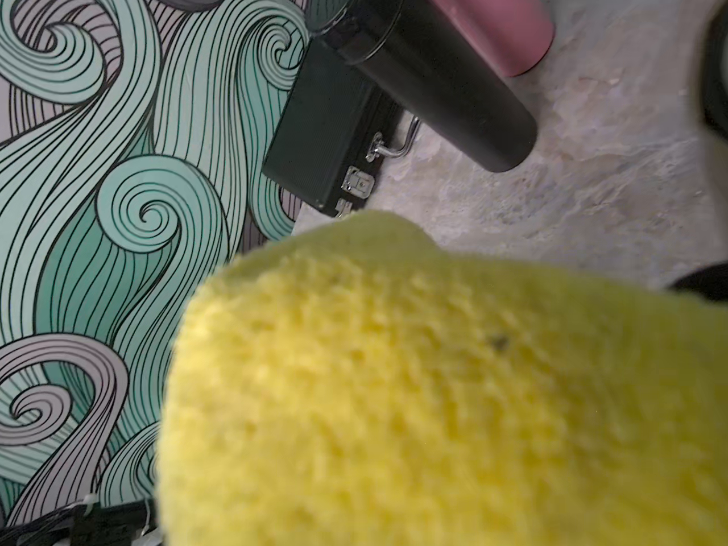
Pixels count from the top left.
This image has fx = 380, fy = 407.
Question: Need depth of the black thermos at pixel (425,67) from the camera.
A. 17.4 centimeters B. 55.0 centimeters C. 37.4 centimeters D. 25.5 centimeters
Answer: D

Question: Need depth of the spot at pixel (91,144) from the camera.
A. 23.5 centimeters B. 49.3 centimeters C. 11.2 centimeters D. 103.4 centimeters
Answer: B

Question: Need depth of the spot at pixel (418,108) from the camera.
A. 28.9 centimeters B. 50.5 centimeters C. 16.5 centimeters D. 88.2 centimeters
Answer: A

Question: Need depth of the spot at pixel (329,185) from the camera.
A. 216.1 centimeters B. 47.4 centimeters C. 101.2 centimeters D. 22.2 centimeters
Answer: B

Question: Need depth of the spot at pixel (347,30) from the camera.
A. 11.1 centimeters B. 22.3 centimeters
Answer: B

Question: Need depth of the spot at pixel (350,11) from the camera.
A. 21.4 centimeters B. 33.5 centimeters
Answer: A

